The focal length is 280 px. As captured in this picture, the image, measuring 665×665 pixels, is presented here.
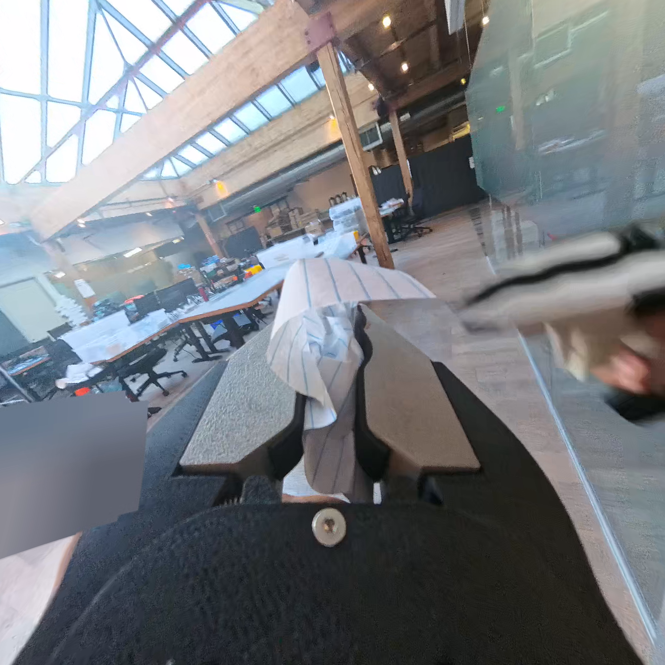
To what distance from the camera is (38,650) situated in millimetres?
40

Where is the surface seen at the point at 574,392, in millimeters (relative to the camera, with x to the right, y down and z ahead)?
(1275, 318, 1468)

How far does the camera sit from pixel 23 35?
4720 mm

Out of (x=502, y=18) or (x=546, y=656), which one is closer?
(x=546, y=656)

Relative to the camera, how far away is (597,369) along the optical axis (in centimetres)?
16.2

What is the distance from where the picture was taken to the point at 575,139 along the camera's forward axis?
2.292 feet

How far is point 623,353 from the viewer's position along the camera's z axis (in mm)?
159

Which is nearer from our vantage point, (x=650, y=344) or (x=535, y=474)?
(x=535, y=474)

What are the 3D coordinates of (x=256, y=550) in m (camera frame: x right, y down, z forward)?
(-0.013, 0.037, 0.047)

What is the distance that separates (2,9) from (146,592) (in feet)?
27.931

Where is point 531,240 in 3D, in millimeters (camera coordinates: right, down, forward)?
(1476, -678, 2066)

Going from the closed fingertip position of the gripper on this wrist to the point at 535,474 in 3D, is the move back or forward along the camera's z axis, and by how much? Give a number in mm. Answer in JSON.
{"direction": "back", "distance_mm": 90}

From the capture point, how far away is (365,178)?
11.888 feet

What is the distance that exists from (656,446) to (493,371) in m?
0.758

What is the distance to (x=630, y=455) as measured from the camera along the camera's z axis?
1129 millimetres

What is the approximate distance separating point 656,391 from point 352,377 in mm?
203

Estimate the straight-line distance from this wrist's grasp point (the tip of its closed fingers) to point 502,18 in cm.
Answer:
177.7

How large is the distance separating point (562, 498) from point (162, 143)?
5.944 m

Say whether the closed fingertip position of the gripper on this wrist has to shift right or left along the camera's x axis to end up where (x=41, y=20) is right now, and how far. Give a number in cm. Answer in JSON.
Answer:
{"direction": "left", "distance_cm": 493.5}

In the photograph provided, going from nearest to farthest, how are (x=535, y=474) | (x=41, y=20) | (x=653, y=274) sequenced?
1. (x=535, y=474)
2. (x=653, y=274)
3. (x=41, y=20)

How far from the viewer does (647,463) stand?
3.556 ft

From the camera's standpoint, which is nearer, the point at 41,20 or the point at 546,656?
the point at 546,656

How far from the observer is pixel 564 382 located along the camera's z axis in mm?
1545

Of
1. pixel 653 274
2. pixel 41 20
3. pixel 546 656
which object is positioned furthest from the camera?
pixel 41 20

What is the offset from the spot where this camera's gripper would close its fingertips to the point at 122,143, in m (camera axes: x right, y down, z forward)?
(-3.371, -3.028, 4.332)

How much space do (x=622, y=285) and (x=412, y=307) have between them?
268.3cm

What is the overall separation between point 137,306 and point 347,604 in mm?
5010
